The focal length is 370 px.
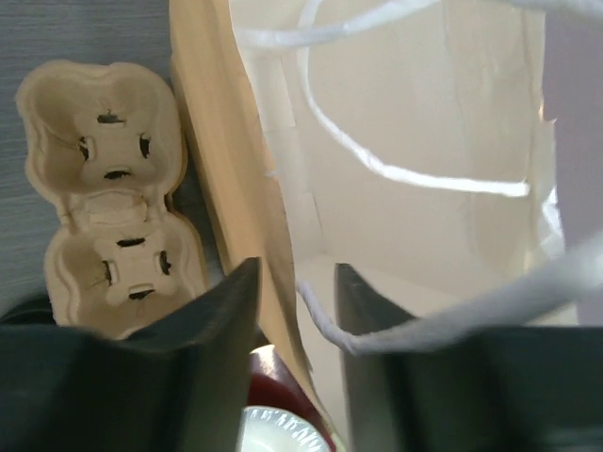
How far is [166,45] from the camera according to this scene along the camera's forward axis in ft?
1.11

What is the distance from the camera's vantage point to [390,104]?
0.31 m

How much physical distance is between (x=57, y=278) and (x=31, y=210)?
94 millimetres

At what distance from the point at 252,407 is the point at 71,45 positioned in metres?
0.36

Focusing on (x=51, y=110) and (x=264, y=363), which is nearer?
(x=51, y=110)

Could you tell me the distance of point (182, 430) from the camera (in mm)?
65

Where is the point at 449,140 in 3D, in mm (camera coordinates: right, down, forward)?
(123, -71, 308)

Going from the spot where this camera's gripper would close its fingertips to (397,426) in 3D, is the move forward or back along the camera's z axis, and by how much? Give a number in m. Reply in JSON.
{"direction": "back", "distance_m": 0.085}

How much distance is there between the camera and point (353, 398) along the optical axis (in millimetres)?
98

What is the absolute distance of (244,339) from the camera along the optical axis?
11.2 centimetres

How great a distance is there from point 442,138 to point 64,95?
29.5 cm

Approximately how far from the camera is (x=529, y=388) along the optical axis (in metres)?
0.03

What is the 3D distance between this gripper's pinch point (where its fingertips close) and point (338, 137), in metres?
0.20

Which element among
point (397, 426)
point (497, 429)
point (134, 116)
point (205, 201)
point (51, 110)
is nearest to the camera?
point (497, 429)

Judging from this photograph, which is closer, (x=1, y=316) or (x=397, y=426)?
(x=397, y=426)

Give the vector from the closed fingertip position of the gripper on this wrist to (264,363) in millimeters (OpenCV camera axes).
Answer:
(-36, 122, 223)

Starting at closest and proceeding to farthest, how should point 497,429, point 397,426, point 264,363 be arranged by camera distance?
point 497,429, point 397,426, point 264,363

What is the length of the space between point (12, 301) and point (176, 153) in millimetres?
195

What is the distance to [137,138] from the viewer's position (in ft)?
1.00

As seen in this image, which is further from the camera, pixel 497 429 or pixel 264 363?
pixel 264 363

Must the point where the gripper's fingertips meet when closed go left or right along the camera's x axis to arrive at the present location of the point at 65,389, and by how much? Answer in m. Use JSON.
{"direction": "left", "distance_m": 0.019}

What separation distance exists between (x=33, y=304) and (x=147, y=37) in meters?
0.25

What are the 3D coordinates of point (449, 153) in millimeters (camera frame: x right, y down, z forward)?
(124, -61, 311)

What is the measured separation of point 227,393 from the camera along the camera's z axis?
0.290 ft

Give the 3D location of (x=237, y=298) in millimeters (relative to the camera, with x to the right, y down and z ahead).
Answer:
(-18, 20, 101)

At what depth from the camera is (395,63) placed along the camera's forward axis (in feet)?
0.99

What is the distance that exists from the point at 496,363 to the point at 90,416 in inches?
1.61
